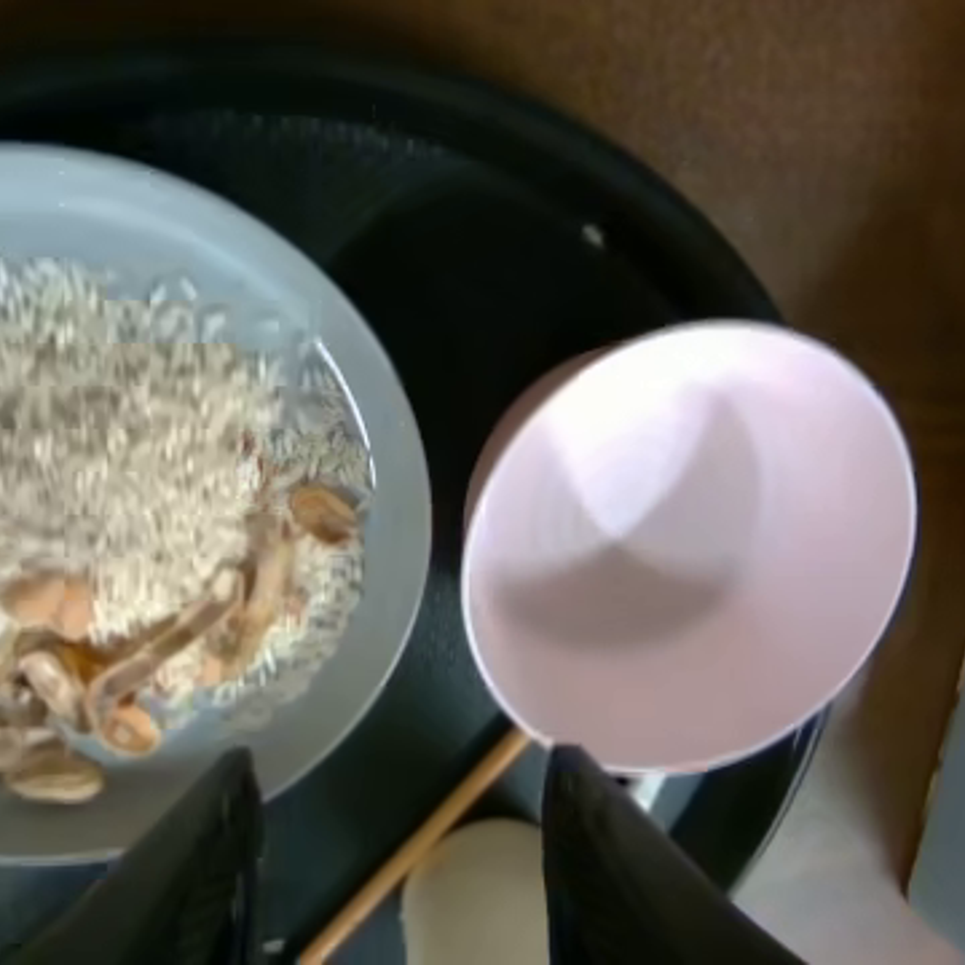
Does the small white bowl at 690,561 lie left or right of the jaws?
Right
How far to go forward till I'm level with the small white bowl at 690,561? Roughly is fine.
16 centimeters
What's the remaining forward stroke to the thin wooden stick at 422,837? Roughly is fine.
14 centimeters
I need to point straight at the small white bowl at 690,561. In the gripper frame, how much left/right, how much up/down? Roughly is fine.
9 centimeters right / 7 centimeters down
